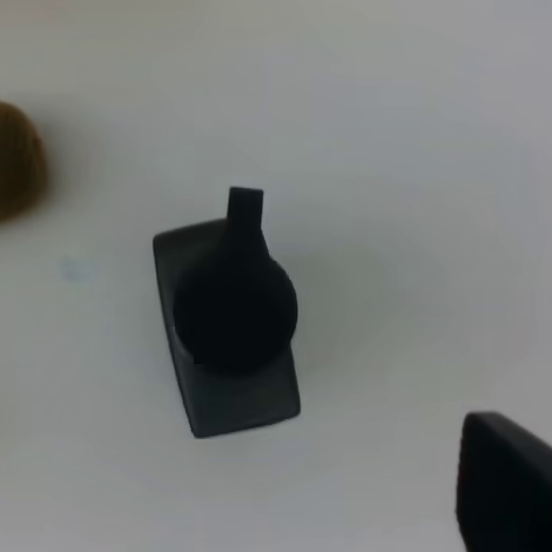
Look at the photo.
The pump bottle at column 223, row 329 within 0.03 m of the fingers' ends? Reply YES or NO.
NO.
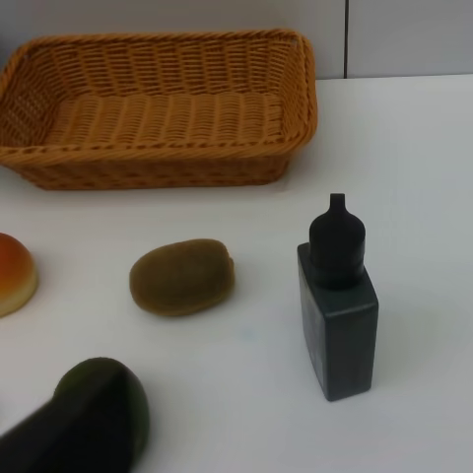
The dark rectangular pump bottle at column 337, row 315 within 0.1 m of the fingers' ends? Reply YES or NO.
NO.
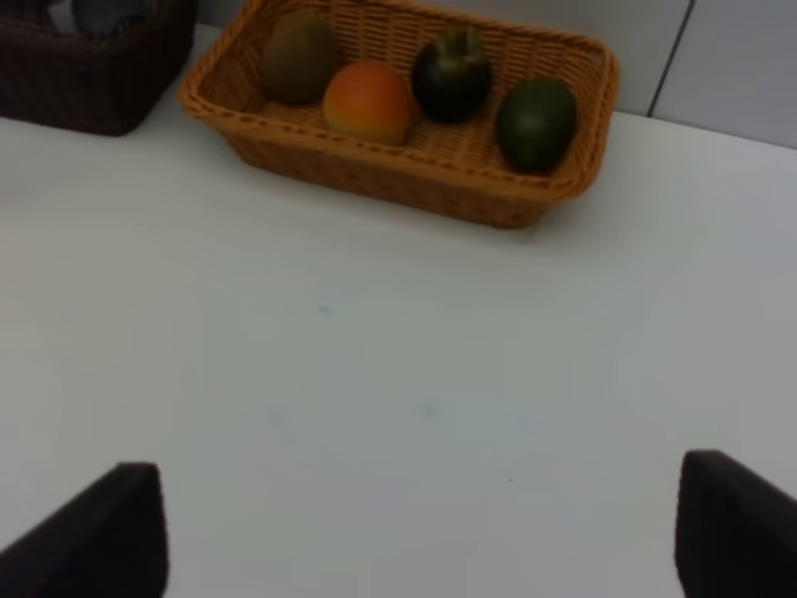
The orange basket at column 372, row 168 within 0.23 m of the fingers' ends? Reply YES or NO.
NO.
